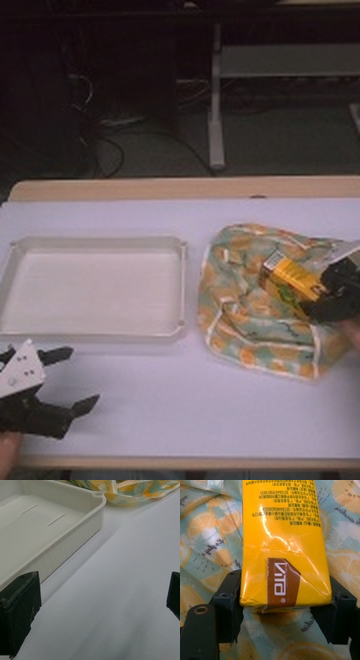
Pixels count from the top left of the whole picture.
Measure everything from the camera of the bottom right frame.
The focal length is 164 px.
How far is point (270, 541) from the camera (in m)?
0.076
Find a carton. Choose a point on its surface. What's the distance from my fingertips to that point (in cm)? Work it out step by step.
Where the fingertips would meet: pixel (273, 579), depth ≈ 11.2 cm
Carton: pixel (282, 555), depth ≈ 7.4 cm
Ahead = object depth − fingertip depth = 7.4 − 11.2 = -3.8 cm
Right of the fingertips ≈ 0.1 cm
Down from the fingertips ≈ -1.3 cm
Total distance = √(ahead² + right² + down²) = √((-3.8)² + 0.1² + (-1.3)²) = 4.0 cm
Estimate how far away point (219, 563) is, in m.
0.138
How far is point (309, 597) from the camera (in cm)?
6.8
